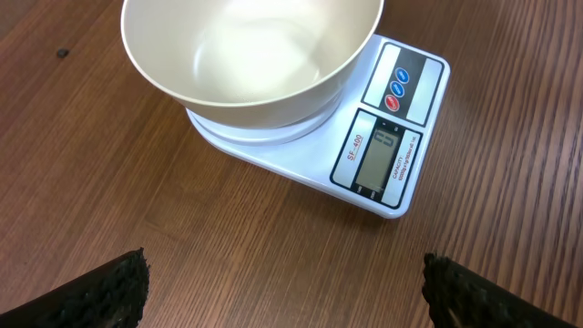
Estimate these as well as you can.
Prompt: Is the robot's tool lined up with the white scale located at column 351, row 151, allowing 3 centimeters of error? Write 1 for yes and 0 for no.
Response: 0

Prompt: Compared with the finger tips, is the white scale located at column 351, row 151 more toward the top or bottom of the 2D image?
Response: top

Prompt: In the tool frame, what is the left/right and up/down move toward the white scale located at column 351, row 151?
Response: right 4.6 centimeters, down 2.0 centimeters

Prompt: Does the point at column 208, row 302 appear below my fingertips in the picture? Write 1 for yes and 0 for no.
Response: 1

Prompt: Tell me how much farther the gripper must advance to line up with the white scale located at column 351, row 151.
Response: 14.1 centimeters

